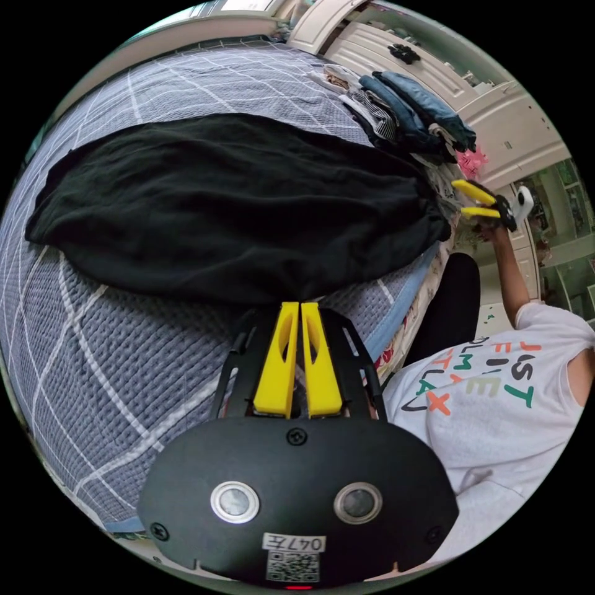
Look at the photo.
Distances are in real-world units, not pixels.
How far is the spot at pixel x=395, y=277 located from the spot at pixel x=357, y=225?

About 12.8 cm

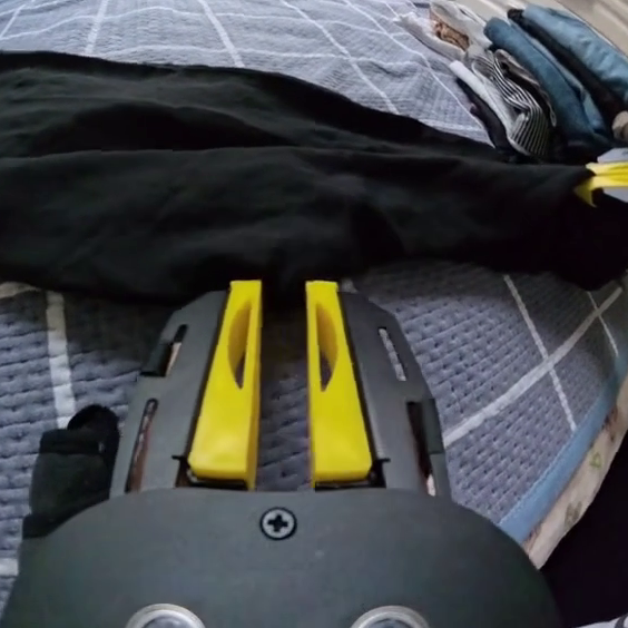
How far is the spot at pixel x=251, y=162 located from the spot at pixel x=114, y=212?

About 10.1 cm

